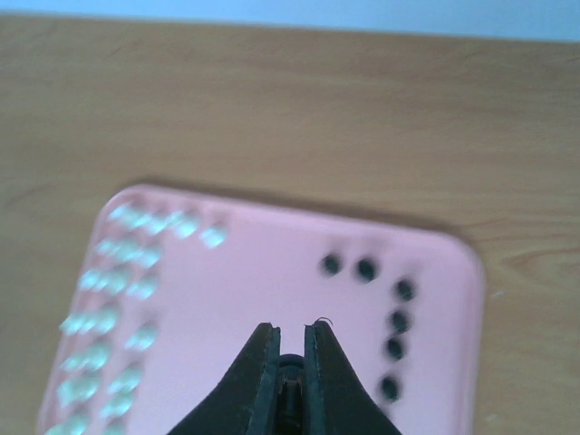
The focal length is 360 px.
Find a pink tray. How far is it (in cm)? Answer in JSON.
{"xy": [186, 269], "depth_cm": 29.1}
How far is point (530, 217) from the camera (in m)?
0.268
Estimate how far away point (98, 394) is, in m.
0.276
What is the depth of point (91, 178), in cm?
32.3
